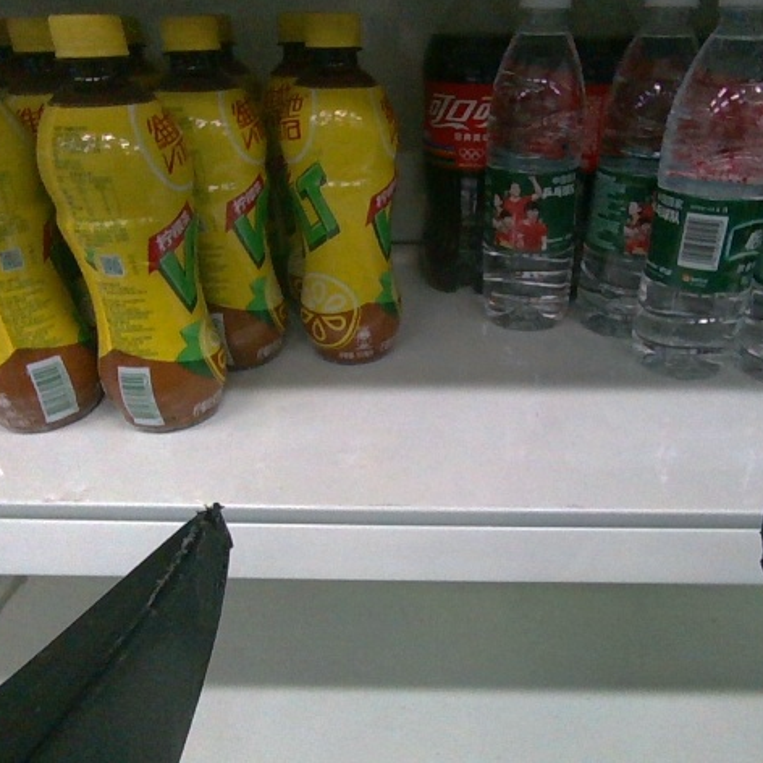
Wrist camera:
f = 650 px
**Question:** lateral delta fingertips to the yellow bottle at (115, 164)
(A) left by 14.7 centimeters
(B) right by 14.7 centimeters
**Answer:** (A)

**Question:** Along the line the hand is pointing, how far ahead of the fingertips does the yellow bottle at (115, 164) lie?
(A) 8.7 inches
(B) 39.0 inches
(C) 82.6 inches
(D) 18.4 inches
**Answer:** (A)

